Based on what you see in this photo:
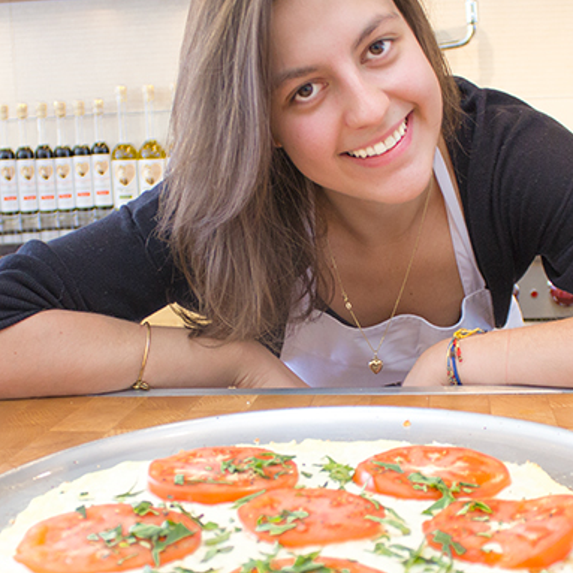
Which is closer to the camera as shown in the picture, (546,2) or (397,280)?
(397,280)

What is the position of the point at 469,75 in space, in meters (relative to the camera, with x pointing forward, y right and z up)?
(2.89, 0.61, 0.70)

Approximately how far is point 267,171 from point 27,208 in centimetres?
178

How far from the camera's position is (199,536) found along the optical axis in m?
0.68

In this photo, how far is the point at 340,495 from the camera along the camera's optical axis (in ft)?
2.38

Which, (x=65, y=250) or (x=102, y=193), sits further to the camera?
(x=102, y=193)

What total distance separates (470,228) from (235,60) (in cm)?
52

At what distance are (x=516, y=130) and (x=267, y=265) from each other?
448mm

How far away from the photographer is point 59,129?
302cm

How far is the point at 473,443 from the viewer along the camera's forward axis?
0.85m

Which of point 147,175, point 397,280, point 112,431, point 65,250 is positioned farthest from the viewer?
point 147,175

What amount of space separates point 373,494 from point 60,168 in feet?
7.16

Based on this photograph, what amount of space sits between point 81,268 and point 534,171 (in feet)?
2.26

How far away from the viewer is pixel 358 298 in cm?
154

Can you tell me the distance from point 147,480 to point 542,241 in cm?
79

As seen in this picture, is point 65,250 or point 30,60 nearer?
point 65,250

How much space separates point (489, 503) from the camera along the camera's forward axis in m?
0.70

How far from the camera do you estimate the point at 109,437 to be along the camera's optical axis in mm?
900

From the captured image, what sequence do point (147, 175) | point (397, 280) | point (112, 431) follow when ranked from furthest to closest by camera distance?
1. point (147, 175)
2. point (397, 280)
3. point (112, 431)

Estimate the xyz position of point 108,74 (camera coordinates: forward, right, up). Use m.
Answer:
(3.04, -0.60, 0.72)

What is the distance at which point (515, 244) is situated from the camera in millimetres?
1422

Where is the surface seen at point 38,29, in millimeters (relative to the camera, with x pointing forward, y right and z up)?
(3058, -841, 873)

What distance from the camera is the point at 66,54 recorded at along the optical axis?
3.05 meters
